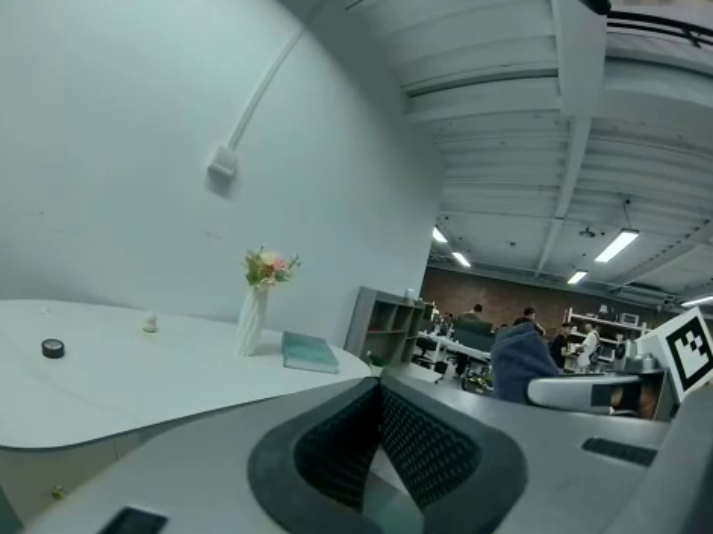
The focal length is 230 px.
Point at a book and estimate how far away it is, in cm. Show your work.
Pixel: (308, 351)
Endpoints: (281, 348), (337, 357)
Size in the image = sqrt((337 - 281)^2 + (357 - 348)^2) = 57 px
True size ≈ 17.6 cm
Depth = focal length * true size / size in the image = 230 * 17.6 / 57 = 71.0 cm
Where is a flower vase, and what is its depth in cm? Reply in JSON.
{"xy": [255, 297], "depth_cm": 55.7}
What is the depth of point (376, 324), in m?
1.57
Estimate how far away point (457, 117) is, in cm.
144.5
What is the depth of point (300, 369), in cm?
60.0
